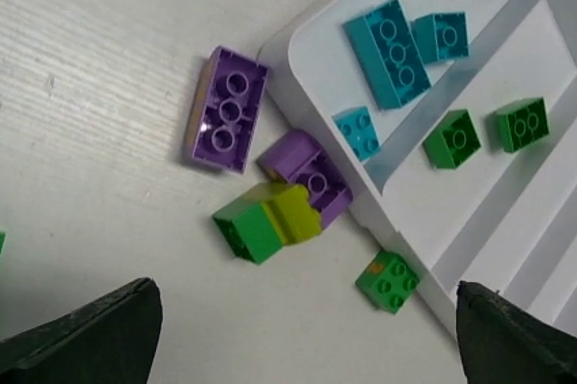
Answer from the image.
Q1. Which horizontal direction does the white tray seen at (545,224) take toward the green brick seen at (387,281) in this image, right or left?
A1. Left.

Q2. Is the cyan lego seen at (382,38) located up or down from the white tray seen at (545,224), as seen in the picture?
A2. Up.

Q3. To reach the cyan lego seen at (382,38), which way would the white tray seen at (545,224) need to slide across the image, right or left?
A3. Left.

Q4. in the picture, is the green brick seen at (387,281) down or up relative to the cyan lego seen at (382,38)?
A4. Down.

